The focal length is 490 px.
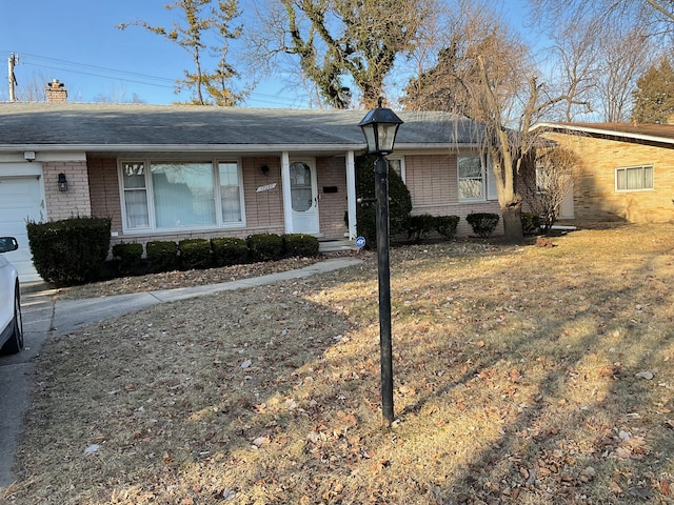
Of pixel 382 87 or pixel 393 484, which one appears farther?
pixel 382 87

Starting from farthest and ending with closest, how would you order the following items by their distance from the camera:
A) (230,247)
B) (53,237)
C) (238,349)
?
(230,247), (53,237), (238,349)

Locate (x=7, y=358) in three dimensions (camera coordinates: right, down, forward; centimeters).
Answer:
(-334, 107, 494)

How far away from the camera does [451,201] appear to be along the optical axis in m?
14.2

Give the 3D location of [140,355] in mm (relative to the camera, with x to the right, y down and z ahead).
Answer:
(-1991, 1041, 4934)

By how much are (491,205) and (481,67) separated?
508 cm

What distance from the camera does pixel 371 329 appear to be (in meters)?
5.28

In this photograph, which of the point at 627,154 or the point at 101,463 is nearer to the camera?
the point at 101,463

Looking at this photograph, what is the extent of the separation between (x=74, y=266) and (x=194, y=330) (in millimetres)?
4738

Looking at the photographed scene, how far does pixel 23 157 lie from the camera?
30.8 feet

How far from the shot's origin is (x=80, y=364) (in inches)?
187

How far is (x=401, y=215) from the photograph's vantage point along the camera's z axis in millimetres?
12172

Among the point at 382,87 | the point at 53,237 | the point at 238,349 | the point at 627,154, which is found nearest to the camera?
the point at 238,349

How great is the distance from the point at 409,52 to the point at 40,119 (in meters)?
14.2

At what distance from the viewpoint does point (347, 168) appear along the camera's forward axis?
11.9 metres

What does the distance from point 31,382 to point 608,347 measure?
5.21 m

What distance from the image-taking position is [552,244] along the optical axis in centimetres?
1155

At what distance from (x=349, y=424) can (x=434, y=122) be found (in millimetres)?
13366

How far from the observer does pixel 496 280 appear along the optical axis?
7.49 meters

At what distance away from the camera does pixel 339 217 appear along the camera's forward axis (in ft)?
43.4

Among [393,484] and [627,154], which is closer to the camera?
[393,484]

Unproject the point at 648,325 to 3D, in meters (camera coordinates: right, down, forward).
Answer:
(3.21, 0.75, 5.02)

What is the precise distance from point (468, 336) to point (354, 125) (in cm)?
1087
